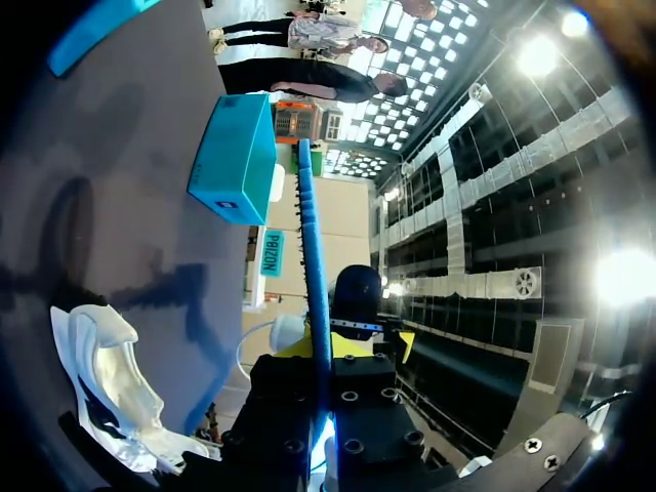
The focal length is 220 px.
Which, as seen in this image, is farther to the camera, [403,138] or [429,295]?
[403,138]

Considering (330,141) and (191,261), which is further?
(330,141)

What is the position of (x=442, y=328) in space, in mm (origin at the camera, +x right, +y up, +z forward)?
(2984, -1988, 4751)

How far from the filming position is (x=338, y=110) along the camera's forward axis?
10.599ft

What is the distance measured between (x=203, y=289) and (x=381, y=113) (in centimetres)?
685.1

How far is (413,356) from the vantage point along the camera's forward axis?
212.87 inches

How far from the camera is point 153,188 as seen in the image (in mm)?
280

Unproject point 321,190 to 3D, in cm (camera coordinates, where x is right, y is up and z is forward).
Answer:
(-6.4, 80.5, 278.3)

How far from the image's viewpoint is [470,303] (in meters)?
4.024

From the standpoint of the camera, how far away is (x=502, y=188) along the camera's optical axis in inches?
122.66

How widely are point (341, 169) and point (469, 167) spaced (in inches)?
174.81

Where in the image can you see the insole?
(310, 227)

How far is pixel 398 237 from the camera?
6776mm

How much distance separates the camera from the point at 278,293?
229.5 cm

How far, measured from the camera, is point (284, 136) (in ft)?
11.158

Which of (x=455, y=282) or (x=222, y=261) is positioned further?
(x=455, y=282)

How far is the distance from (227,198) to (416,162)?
22.787ft

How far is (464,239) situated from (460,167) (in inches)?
71.58
